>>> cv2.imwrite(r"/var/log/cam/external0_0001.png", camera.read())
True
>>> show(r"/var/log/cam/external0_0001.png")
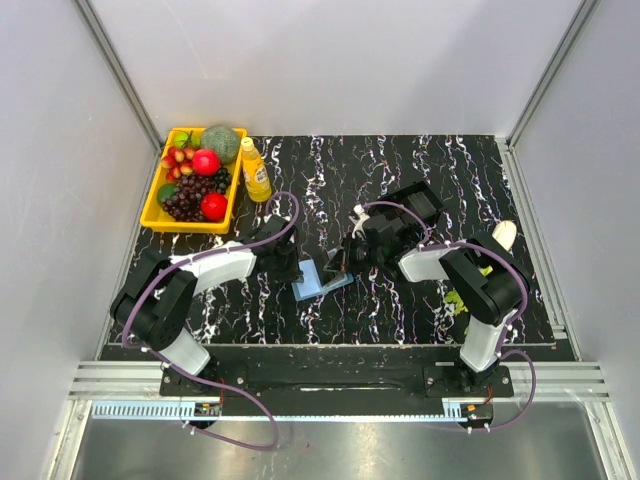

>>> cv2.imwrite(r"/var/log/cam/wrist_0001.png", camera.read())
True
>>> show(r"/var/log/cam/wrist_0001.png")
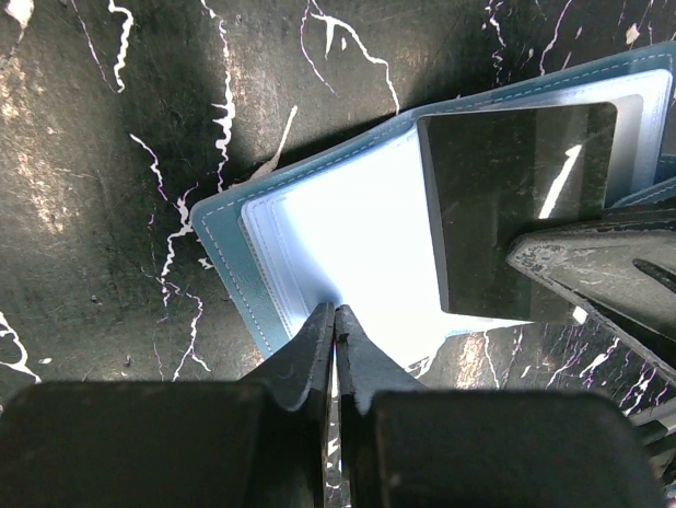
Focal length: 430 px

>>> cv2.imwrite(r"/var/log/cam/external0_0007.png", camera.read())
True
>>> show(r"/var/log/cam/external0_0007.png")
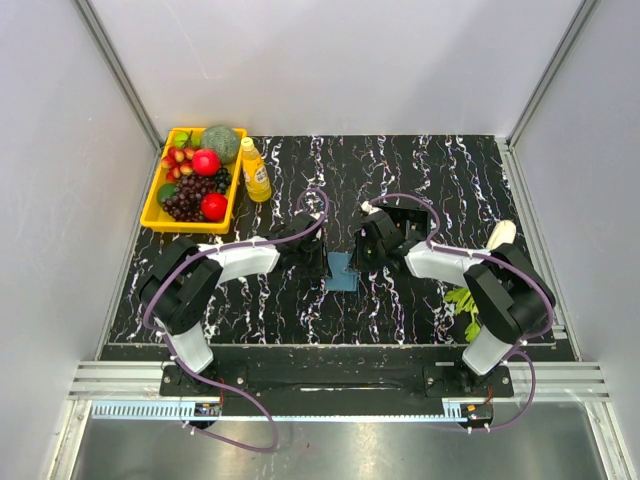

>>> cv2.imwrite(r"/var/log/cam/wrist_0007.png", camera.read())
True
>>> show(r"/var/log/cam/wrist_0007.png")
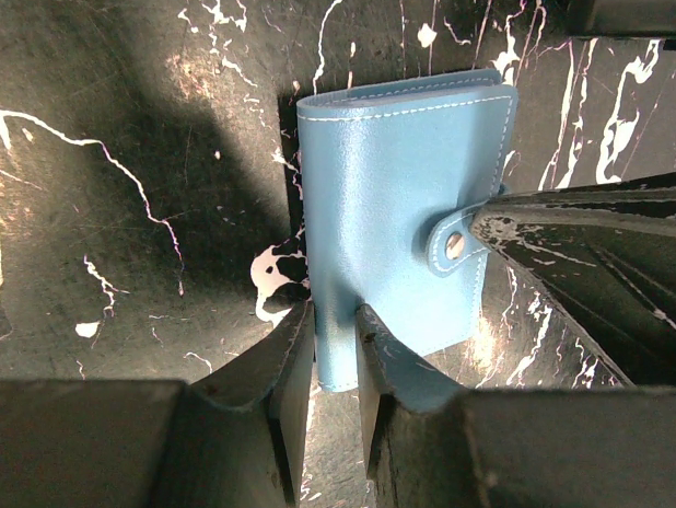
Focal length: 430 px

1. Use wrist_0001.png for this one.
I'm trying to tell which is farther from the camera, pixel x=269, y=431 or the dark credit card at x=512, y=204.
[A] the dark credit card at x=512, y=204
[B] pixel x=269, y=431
[A] the dark credit card at x=512, y=204
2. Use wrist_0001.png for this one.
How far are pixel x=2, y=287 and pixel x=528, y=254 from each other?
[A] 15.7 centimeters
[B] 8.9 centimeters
[A] 15.7 centimeters
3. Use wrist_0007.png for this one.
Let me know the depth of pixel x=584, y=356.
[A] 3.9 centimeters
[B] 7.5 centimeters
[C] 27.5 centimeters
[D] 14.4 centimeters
[C] 27.5 centimeters
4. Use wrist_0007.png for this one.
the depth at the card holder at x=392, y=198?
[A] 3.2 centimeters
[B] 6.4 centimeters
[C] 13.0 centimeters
[C] 13.0 centimeters
